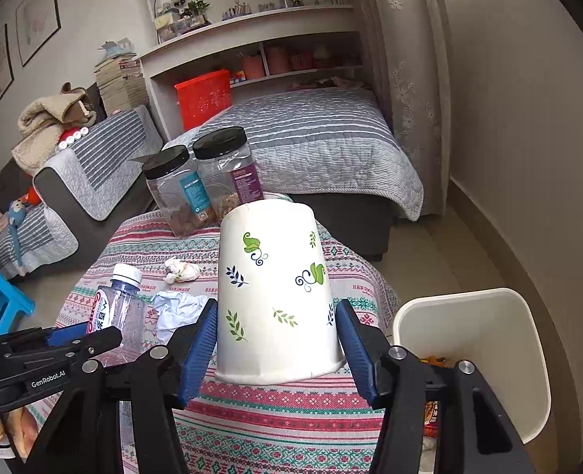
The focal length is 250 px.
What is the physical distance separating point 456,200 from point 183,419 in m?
0.969

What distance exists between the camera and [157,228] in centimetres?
49.1

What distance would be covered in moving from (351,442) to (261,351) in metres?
0.187

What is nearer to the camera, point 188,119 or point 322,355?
point 322,355

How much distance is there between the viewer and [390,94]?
522mm

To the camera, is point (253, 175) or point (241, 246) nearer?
point (241, 246)

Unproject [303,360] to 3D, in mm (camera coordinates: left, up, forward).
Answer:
(-5, -49, 91)

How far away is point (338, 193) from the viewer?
0.503 meters

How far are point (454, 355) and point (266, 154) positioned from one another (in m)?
0.542

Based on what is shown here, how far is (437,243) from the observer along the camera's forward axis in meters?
0.675

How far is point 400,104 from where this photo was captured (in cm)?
50.8

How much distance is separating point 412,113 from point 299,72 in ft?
2.480

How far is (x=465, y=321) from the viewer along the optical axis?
0.287 metres

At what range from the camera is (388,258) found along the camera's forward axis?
670mm

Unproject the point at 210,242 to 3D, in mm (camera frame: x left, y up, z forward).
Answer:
(146, -10, 429)

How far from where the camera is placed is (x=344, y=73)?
3.748 ft

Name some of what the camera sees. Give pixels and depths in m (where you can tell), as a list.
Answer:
- sofa (92,169): 0.683 m
- bed (311,142): 0.453 m
- pale floor (439,247): 0.661 m
- plain beige wall (520,102)

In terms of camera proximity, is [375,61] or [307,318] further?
[375,61]
